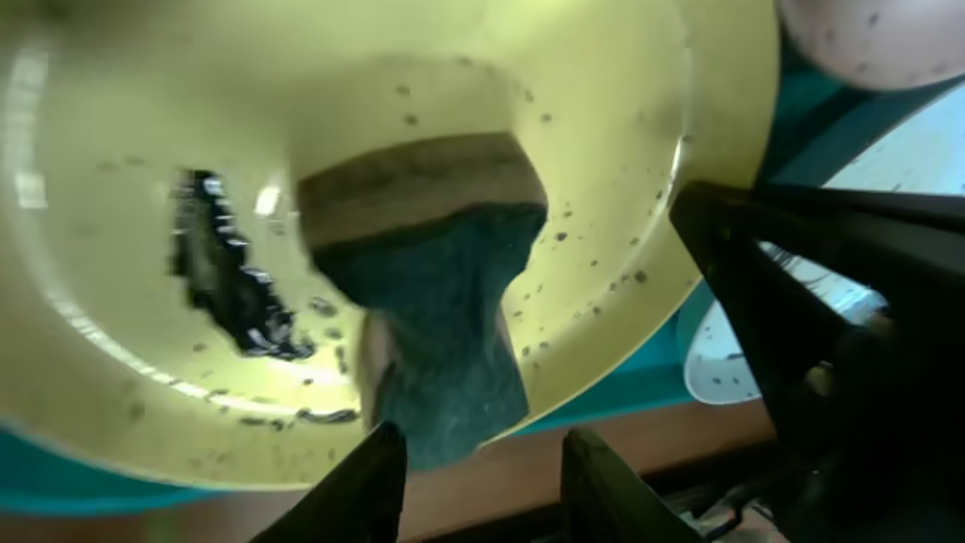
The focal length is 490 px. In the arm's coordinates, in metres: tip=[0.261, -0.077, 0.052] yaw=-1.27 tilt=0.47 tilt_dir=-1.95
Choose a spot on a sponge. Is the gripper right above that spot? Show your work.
Sponge: pixel (438, 302)
Going straight down, the gripper lands at: (447, 365)
Gap right in the picture ~ -0.001 m
Gap up in the picture ~ 0.018 m
Picture right, in the arm's axes = (cos(yaw), sin(yaw)) = (cos(-1.27), sin(-1.27)) = (0.296, -0.955)
Picture up, in the arm's axes = (-sin(yaw), cos(yaw)) = (0.955, 0.296)
Move = gap right * picture right + gap up * picture up = -0.001 * (0.296, -0.955) + 0.018 * (0.955, 0.296) = (0.017, 0.006) m
New position = tip + move = (0.261, -0.077) + (0.017, 0.006) = (0.278, -0.071) m
Length of the move = sqrt(0.017**2 + 0.006**2) = 0.018 m
Lined up (within 0.02 m)? 0.018 < 0.02, so yes
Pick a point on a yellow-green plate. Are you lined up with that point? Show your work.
Yellow-green plate: pixel (136, 180)
Going straight down, the gripper lands at: (447, 365)
Gap right in the picture ~ -0.051 m
Gap up in the picture ~ 0.037 m
Picture right, in the arm's axes = (cos(yaw), sin(yaw)) = (cos(-1.27), sin(-1.27)) = (0.296, -0.955)
Picture up, in the arm's axes = (-sin(yaw), cos(yaw)) = (0.955, 0.296)
Move = gap right * picture right + gap up * picture up = -0.051 * (0.296, -0.955) + 0.037 * (0.955, 0.296) = (0.020, 0.060) m
New position = tip + move = (0.261, -0.077) + (0.020, 0.060) = (0.281, -0.017) m
Length of the move = sqrt(0.020**2 + 0.060**2) = 0.063 m
Lined up (within 0.02 m)? 0.063 >= 0.02, so no
